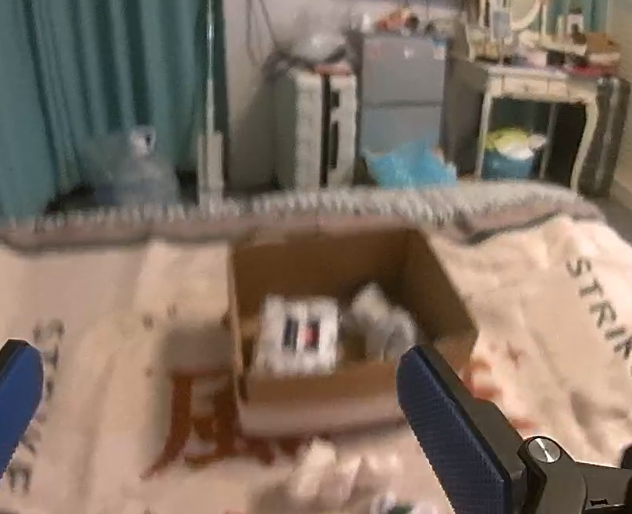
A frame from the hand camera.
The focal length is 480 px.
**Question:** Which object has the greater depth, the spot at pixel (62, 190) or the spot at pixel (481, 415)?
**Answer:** The spot at pixel (62, 190)

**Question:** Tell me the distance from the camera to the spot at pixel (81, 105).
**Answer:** 1.94 m

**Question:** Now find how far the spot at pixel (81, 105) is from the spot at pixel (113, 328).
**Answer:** 1.83 m

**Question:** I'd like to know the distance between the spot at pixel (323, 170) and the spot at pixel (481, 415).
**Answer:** 1.92 m

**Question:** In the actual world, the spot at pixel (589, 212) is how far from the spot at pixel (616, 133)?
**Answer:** 1.88 m

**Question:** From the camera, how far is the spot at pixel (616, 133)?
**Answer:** 2.19 m

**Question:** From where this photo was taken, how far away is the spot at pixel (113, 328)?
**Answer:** 0.52 m

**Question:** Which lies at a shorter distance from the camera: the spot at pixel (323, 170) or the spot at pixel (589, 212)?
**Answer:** The spot at pixel (589, 212)

